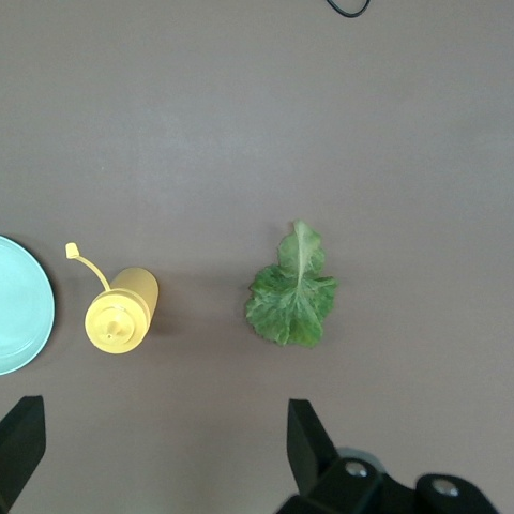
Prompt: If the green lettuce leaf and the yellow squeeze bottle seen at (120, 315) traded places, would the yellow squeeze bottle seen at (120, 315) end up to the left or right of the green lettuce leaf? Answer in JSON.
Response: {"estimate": "right"}

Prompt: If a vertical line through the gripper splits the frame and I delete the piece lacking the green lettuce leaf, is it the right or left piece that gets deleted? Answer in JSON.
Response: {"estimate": "left"}

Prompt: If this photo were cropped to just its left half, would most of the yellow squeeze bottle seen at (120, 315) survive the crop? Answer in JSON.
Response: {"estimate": "yes"}

